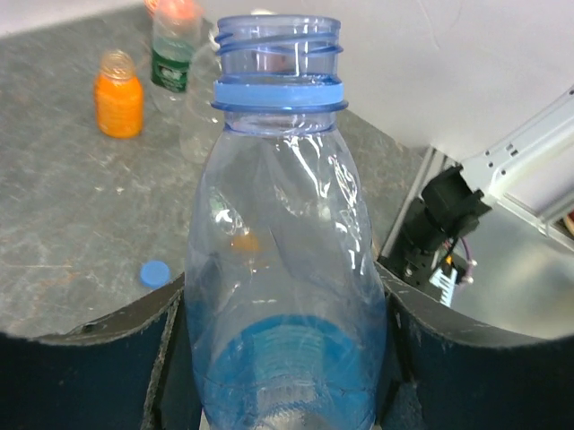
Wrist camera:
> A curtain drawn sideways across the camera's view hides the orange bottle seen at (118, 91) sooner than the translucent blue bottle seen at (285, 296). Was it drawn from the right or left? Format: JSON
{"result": "left"}
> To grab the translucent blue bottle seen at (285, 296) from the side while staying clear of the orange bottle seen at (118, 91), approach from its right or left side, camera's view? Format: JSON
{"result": "right"}
